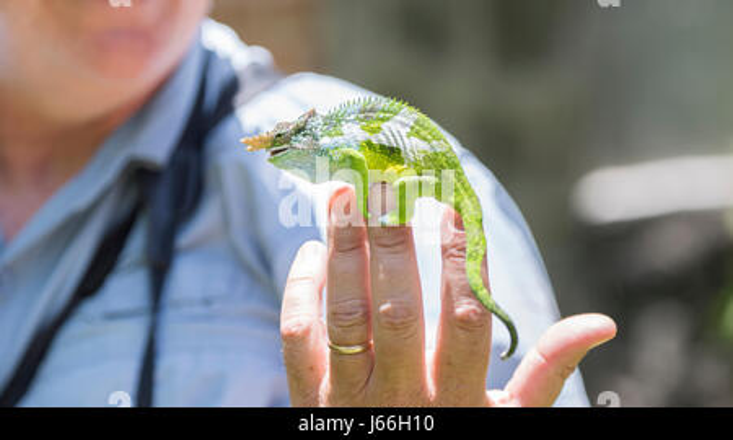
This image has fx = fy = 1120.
the gold ring seen at column 351, row 347 estimated length (mm) ... 21
camera range to the gold ring seen at column 351, row 347 (mm) ... 584
camera range to the green chameleon seen at column 390, row 162 (mm) ... 540
estimated 3D distance, the gold ring seen at column 351, row 347 to the green chameleon seen at column 390, row 162 (mm) ... 107
